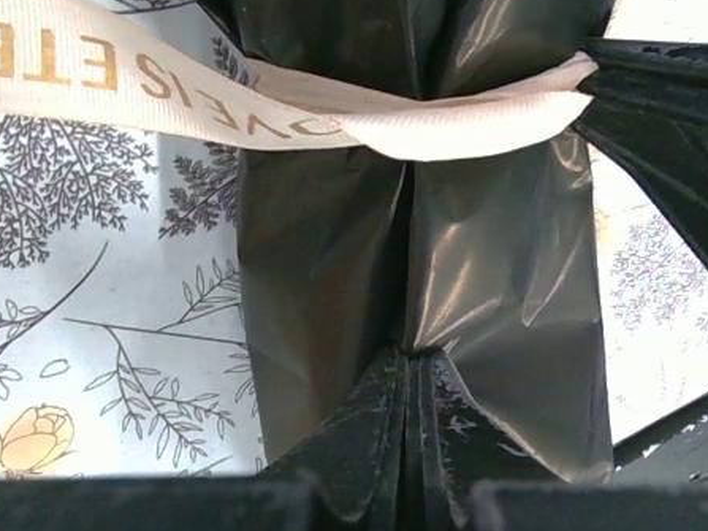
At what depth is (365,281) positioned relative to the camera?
136mm

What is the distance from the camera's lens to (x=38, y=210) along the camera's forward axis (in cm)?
17.3

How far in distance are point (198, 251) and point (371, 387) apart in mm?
99

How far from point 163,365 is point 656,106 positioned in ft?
0.477

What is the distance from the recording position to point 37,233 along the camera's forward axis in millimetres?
174

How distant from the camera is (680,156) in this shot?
13.3cm

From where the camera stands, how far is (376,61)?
0.129m

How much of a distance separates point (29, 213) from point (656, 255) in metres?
0.264

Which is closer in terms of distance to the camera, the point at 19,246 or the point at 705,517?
the point at 705,517

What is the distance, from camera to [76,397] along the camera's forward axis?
0.617ft

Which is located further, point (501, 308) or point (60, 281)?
point (60, 281)

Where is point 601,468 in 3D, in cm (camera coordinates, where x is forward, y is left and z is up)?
(17.2, -6.5, -5.3)

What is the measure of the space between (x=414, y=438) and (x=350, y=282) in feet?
0.171

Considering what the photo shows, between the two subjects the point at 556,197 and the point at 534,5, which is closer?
the point at 534,5

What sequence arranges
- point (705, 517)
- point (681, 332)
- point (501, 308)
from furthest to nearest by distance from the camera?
1. point (681, 332)
2. point (501, 308)
3. point (705, 517)

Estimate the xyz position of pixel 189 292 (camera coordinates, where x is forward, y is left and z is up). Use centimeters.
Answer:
(19.8, 4.6, -0.8)

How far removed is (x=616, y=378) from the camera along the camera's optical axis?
12.57 inches

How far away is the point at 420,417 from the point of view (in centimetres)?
9.8

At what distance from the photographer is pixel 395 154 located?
11.8 cm

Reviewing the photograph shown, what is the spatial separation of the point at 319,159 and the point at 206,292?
0.239 ft

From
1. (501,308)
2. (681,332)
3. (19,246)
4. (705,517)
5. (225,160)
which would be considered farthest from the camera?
(681,332)

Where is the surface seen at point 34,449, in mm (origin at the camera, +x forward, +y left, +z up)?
(186, 83, -48)

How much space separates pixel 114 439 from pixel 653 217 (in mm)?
243
